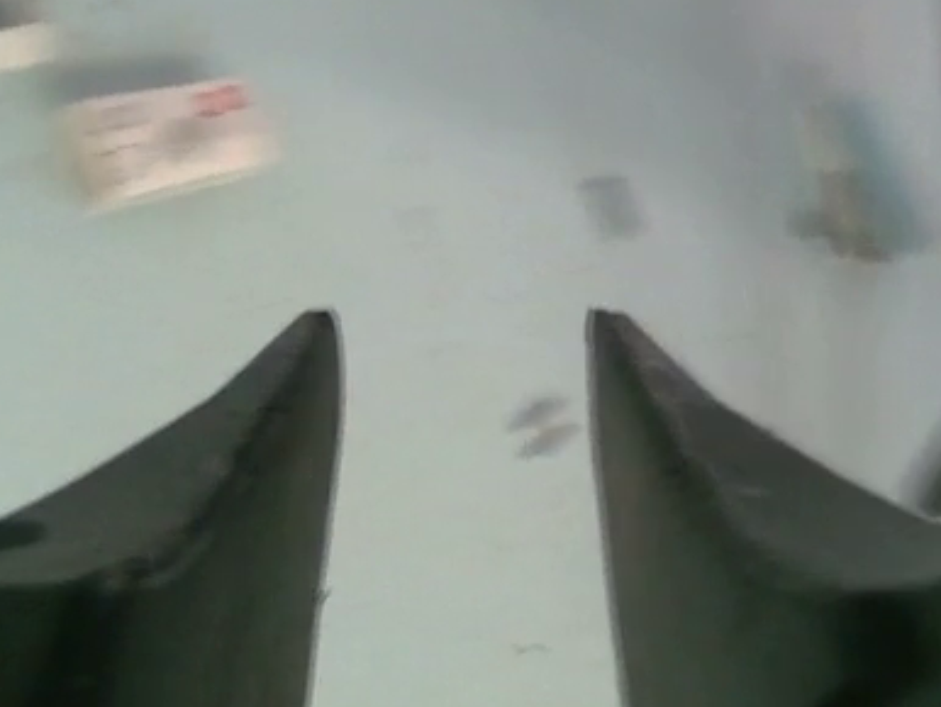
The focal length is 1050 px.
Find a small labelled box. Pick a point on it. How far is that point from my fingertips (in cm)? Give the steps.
Where the fingertips would meet: at (462, 334), depth ≈ 14.9 cm
Small labelled box: at (169, 142), depth ≈ 30.0 cm
Forward = object depth − fingertip depth = 30.0 − 14.9 = 15.1 cm
Right of the fingertips ≈ -8.6 cm
Down from the fingertips ≈ -3.7 cm
Total distance = √(forward² + right² + down²) = √(15.1² + (-8.6)² + (-3.7)²) = 17.8 cm
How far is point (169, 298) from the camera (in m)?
0.318
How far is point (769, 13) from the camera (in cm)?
62.9
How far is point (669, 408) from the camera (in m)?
0.103
